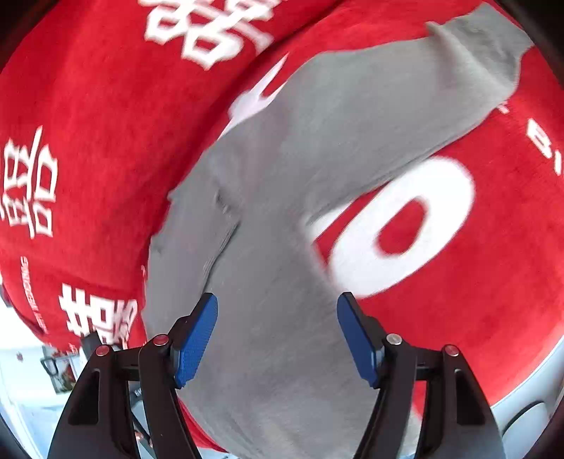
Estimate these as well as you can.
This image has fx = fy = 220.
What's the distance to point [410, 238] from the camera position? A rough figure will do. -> About 5 in.
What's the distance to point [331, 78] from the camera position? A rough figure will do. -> About 6 in.
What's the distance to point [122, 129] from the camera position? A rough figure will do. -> About 8 in.
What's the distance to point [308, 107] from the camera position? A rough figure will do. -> About 7 in.
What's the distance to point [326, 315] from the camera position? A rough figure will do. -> About 6 in.
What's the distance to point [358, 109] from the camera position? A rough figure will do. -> About 6 in.
